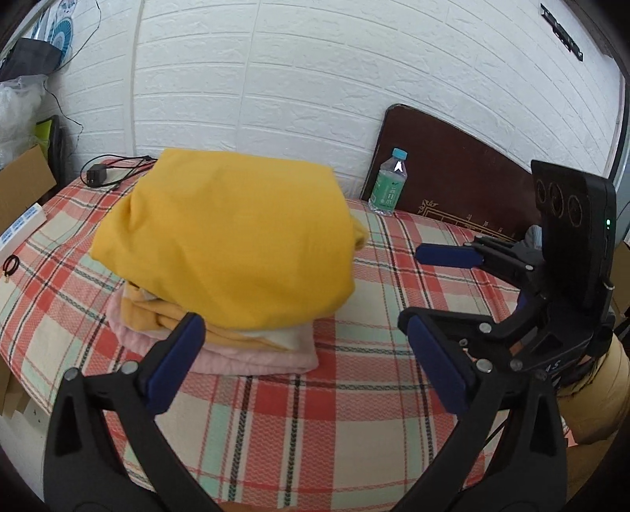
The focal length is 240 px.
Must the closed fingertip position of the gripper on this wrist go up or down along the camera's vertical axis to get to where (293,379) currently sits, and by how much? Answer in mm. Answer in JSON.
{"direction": "down", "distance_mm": 105}

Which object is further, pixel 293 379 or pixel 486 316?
pixel 293 379

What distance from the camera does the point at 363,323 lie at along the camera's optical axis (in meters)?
0.301

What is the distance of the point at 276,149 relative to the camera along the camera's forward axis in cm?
53.3

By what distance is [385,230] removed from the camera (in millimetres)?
473

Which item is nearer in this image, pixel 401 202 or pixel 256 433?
pixel 256 433

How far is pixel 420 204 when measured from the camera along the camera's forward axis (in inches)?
22.29

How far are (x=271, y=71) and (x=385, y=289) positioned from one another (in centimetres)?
48.4

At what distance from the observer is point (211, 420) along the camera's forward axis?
177 millimetres

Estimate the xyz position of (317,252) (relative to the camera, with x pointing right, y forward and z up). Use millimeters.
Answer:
(9, 183, -4)

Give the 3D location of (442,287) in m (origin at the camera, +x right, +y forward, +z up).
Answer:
(0.244, 0.379, -0.072)

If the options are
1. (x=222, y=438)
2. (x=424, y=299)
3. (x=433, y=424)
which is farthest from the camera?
(x=424, y=299)

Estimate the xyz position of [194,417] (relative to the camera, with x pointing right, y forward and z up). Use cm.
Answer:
(-10.7, 17.4, -16.5)

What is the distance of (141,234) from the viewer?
153 millimetres

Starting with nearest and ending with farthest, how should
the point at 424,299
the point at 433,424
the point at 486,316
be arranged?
the point at 486,316 → the point at 433,424 → the point at 424,299

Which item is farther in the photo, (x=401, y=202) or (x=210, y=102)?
(x=401, y=202)

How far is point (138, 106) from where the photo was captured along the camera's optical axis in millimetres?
447

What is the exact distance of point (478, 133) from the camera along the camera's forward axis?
442 millimetres

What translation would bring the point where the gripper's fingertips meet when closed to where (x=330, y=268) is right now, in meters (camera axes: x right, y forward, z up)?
(0.019, 0.050, 0.019)

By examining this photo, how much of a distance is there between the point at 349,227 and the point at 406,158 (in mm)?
410

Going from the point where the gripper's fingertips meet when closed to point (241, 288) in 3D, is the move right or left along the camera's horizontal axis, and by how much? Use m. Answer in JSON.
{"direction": "left", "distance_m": 0.045}

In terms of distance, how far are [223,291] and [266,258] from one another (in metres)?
0.040

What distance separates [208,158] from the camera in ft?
0.768

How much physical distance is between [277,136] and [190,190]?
0.386m

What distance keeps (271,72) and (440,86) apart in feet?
1.242

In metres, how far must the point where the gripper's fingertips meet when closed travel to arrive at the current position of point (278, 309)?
0.048

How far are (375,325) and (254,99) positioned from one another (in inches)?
19.74
